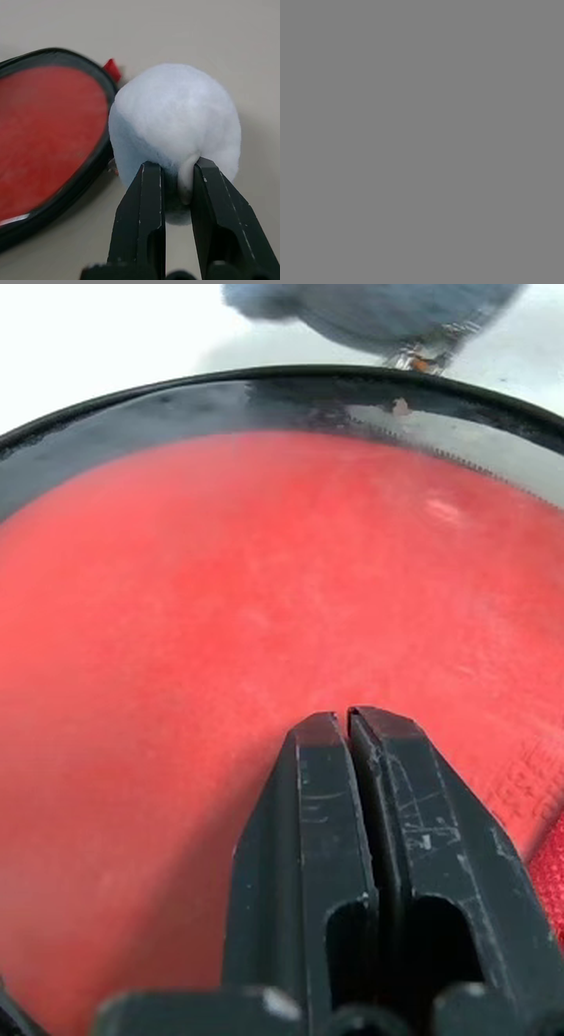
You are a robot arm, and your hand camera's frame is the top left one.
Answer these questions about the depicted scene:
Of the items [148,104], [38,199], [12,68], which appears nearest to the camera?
[148,104]

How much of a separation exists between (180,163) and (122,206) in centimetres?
2.7

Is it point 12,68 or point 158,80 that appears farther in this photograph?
point 12,68

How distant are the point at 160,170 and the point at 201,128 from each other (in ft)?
0.075

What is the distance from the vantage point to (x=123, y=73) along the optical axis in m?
0.234

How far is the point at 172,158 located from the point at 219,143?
0.087 feet

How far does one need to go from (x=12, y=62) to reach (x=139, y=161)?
223 mm

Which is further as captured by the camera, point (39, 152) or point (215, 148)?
point (39, 152)

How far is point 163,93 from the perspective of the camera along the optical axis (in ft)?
0.303

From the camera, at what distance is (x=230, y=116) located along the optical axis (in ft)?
0.330

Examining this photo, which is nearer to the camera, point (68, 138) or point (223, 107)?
point (223, 107)

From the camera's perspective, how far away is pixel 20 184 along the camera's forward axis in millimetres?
178

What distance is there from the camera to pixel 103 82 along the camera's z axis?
219 millimetres

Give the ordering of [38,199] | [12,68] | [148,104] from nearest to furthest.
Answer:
[148,104], [38,199], [12,68]

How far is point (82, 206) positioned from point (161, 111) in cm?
11.9

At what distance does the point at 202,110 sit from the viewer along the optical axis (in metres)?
0.090

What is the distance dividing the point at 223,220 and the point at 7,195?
0.169 meters

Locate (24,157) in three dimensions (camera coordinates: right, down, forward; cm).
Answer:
(-9.5, 1.5, 19.1)

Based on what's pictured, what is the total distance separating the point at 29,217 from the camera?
16.2cm

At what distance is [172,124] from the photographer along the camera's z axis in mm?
85

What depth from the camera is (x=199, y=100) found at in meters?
0.092

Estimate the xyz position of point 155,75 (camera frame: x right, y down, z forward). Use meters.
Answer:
(0.007, -0.029, 0.102)

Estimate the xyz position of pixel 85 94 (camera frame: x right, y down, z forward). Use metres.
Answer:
(-0.050, -0.042, 0.216)
